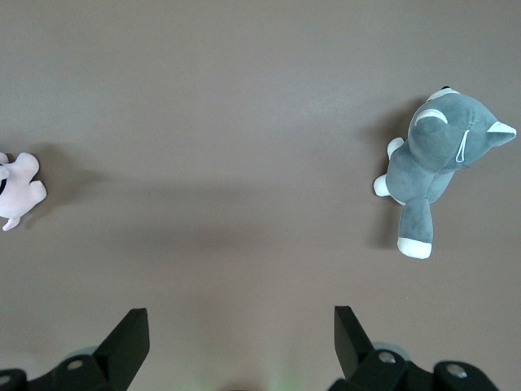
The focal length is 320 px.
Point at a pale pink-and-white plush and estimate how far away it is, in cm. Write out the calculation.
Position in the image: (16, 191)
Edges: (23, 152), (23, 215)
Span in the image = 215 − 152 = 63 px
Physical span ≈ 11.6 cm
Distance from the camera = focal length × physical span / span in the image = 320 × 11.6 / 63 = 58.9 cm
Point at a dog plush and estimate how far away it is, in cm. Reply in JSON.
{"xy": [431, 172], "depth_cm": 49.0}
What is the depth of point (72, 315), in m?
0.661
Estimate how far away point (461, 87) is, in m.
0.564
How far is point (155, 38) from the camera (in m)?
0.559
